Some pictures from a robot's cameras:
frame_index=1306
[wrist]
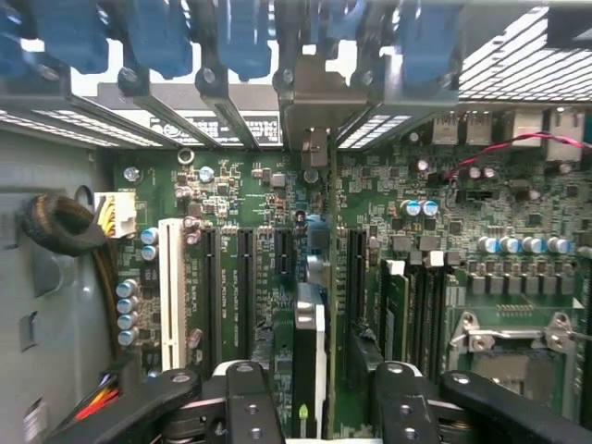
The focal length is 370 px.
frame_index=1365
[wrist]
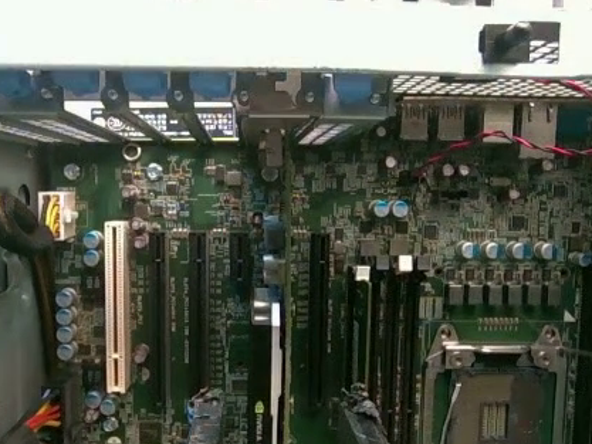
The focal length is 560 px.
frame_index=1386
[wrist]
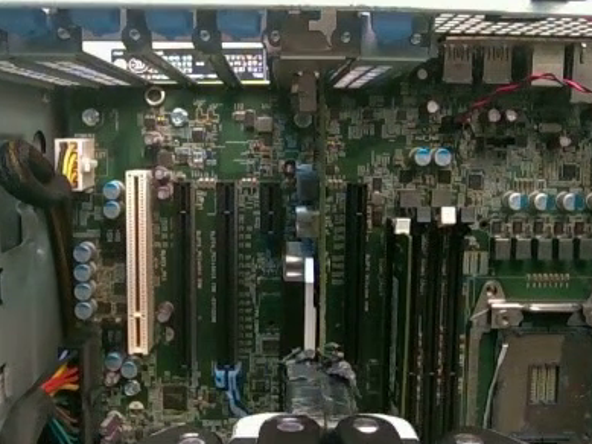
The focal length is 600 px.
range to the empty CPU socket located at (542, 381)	0.30 m
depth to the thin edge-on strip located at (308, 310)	0.21 m
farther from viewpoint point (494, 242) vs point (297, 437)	point (494, 242)
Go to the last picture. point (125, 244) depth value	0.29 m
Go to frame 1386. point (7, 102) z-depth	0.23 m
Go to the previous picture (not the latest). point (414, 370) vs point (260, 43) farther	point (414, 370)
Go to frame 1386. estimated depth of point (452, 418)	0.30 m
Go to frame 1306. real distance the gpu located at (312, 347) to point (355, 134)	0.08 m
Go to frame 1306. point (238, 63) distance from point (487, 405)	0.10 m
